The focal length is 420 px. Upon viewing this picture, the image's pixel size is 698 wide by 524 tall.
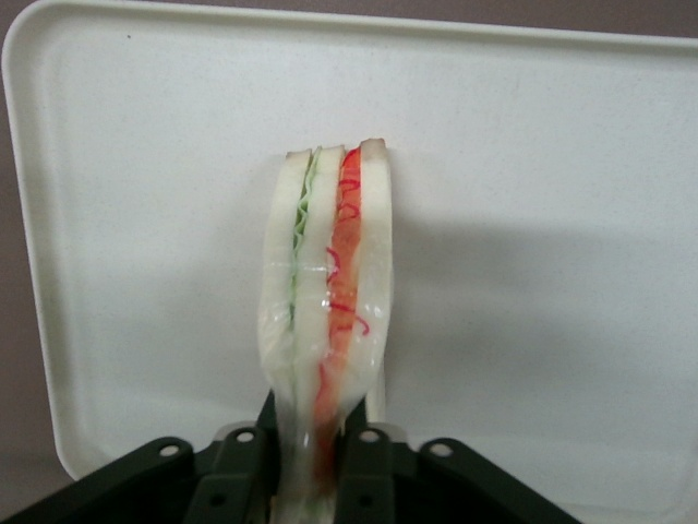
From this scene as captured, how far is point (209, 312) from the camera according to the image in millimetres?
227

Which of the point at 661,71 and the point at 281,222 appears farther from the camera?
the point at 661,71

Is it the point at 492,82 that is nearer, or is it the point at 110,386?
the point at 492,82

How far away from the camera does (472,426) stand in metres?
0.236

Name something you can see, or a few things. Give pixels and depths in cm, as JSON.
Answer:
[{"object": "tray", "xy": [545, 218], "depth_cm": 20.4}, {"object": "sandwich", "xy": [327, 317], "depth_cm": 13.0}]

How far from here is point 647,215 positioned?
0.201 meters

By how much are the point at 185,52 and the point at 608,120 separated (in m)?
0.195

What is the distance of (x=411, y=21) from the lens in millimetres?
183

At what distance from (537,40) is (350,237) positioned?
129mm

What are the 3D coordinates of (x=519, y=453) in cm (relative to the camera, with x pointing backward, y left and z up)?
(-24.0, -9.6, -10.6)

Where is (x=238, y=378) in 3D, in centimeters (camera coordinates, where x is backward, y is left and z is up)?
(-23.7, 6.4, -6.2)

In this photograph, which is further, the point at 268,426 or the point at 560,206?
the point at 560,206

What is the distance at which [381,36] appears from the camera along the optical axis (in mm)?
187

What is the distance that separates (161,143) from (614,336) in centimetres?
24.8

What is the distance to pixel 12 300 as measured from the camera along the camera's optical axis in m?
0.233

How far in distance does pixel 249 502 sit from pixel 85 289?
18.9 centimetres

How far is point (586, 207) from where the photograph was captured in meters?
0.202

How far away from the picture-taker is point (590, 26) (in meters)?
0.182
